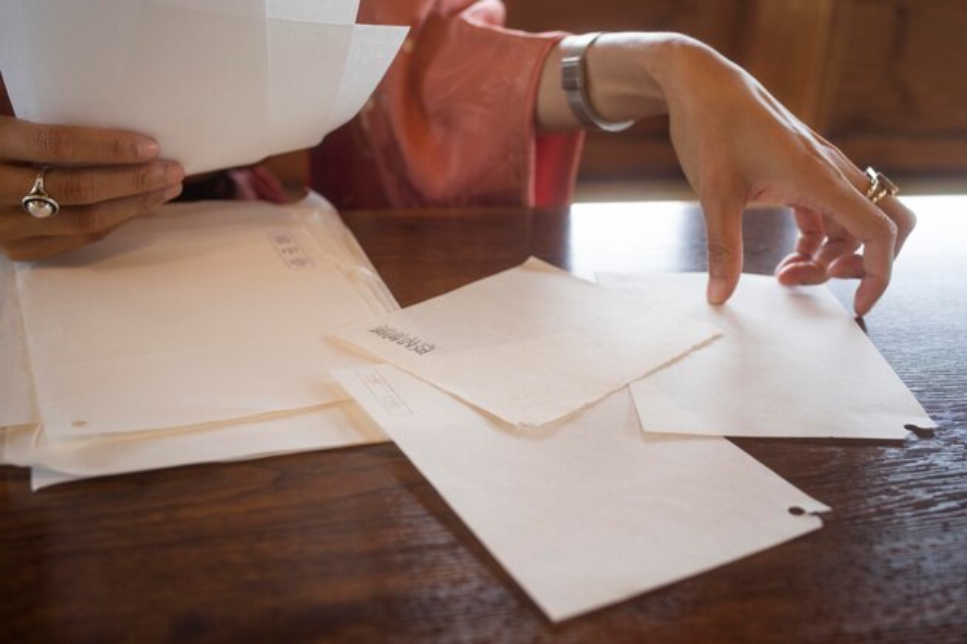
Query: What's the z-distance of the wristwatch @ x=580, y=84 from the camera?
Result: 32.1 inches
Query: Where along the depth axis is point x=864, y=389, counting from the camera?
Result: 24.1 inches
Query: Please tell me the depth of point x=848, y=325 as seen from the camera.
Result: 26.8 inches
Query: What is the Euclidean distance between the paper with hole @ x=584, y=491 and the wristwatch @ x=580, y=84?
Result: 14.3 inches
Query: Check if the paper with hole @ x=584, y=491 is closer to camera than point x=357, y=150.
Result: Yes
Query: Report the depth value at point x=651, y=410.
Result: 22.8 inches
